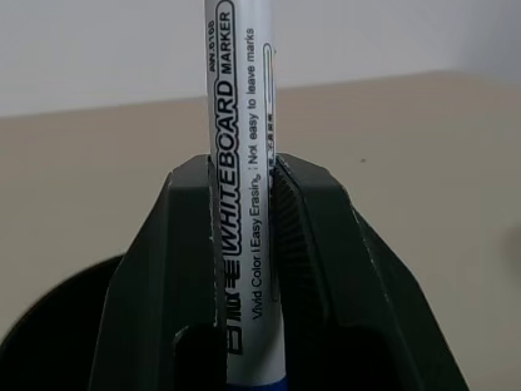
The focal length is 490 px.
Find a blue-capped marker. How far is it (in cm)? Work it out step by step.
Location: (237, 77)
Opposite edges: (210, 155), (274, 152)
Span in the image = √((274 - 210)² + (155 - 152)²) = 64 px
True span ≈ 1.2 cm
Distance from the camera = focal length × true span / span in the image = 490 × 1.2 / 64 = 9.2 cm
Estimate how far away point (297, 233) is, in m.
0.071
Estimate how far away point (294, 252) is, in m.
0.072
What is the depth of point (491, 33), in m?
0.828
